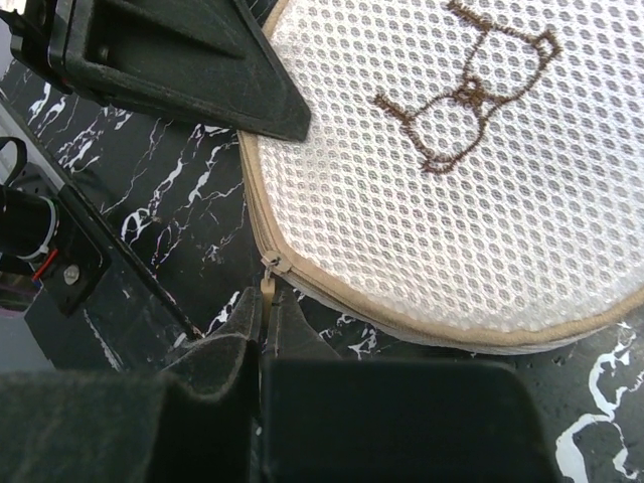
Input: Report the depth value at point (160, 202). I need it in centimeters. Round it.
Output: 38 cm.
Input: How far from the camera would you say point (48, 46) is? I need it in centimeters. Round it.
Output: 12 cm.
Input: Let me check the distance from point (48, 46) to point (601, 33). I need it in centimeters. Round it.
Output: 16 cm.
Input: Estimate depth: point (73, 41). I need it in centimeters. Round it.
Output: 12 cm.
Input: Which object lies further away from the lens, point (30, 76) or point (439, 131)?
Output: Point (30, 76).
Input: Which of these two is further from the camera: point (601, 33), point (69, 246)?
Output: Point (69, 246).
